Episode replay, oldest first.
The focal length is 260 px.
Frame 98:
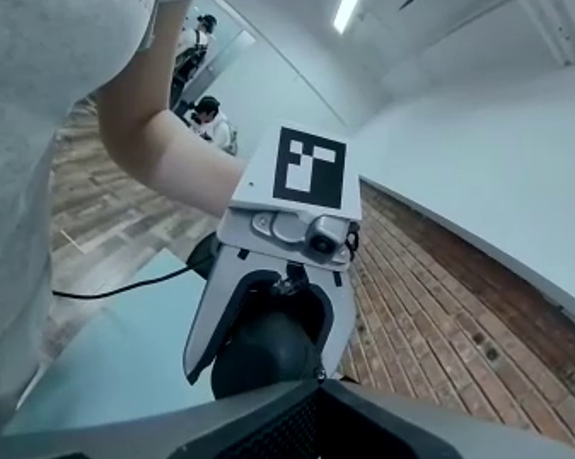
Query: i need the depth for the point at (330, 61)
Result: Roughly 377.5 centimetres
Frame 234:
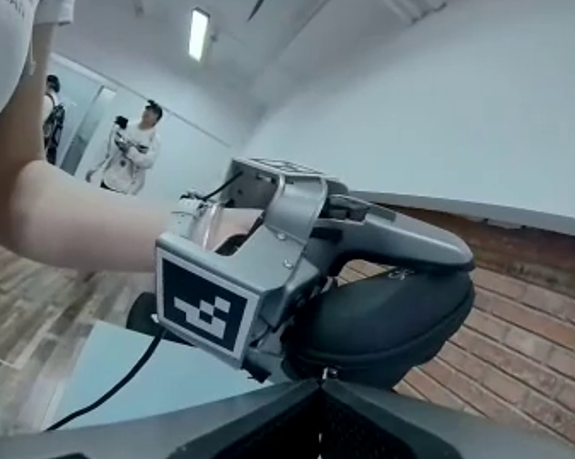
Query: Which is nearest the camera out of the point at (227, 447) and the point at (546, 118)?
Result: The point at (227, 447)
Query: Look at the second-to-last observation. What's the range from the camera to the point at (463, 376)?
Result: Roughly 56.9 centimetres
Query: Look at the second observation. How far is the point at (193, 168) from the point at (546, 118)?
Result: Roughly 418.3 centimetres
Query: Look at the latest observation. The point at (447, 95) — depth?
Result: Roughly 90.2 centimetres
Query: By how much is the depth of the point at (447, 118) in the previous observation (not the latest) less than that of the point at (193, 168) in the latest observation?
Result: 226.0 centimetres
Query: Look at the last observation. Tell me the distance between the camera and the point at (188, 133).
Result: Roughly 394.4 centimetres
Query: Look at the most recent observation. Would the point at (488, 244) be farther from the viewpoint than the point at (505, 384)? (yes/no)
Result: Yes
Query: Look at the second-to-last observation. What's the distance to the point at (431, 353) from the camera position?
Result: Roughly 71.4 centimetres
